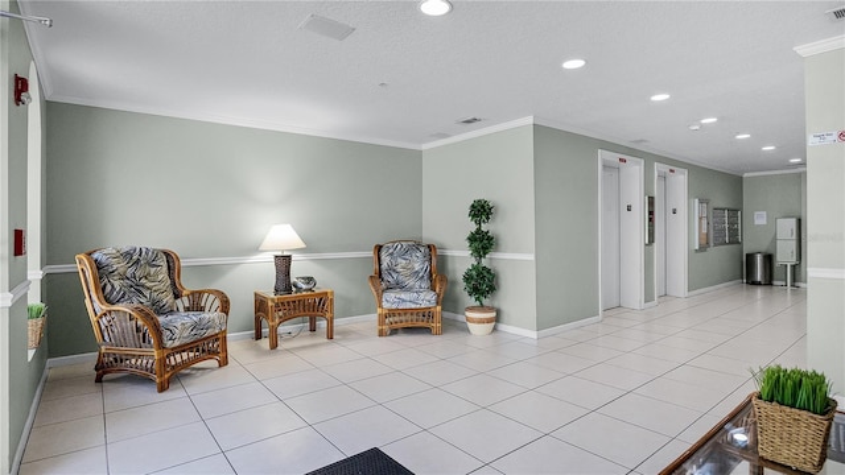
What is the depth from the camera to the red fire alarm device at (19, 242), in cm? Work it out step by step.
Edges: (19, 228), (19, 256)
True size parallel to the image plane ≈ 14.2 cm
Size in pixels = 256 − 228 = 28 px
Focal length ≈ 450 px
Depth = focal length × true size ÷ size in pixels = 450 × 14.2 ÷ 28 = 228.2 cm
